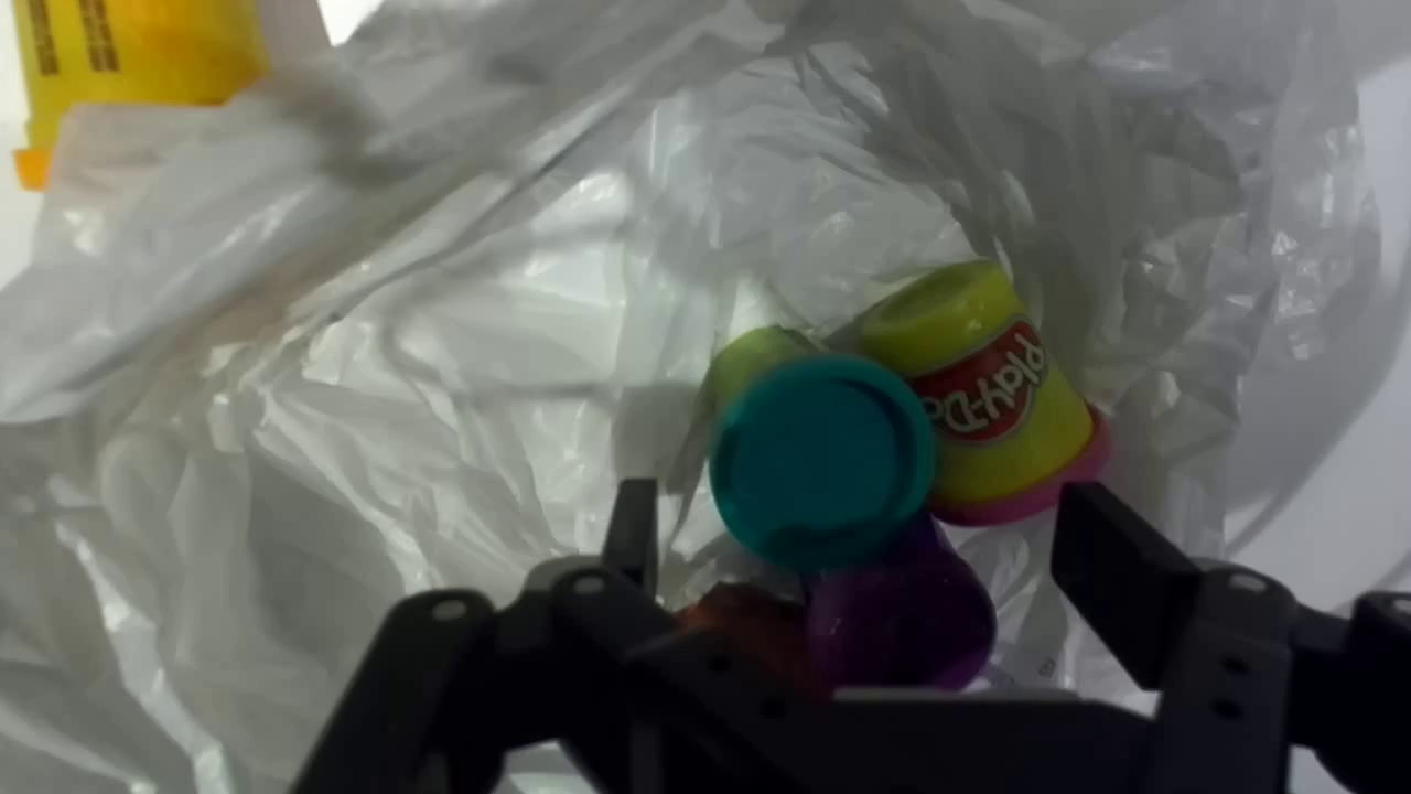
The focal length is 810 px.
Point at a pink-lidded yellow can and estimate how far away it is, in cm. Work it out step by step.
Pixel: (948, 332)
Edges: (934, 272), (1038, 511)
Size in the image = √((1038 - 934)² + (511 - 272)²) = 261 px
True size ≈ 6.5 cm
Depth = focal length · true size / size in the image = 810 · 6.5 / 261 = 20.2 cm
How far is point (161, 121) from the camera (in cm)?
12.7
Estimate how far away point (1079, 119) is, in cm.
16.3
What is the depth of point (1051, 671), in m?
0.220
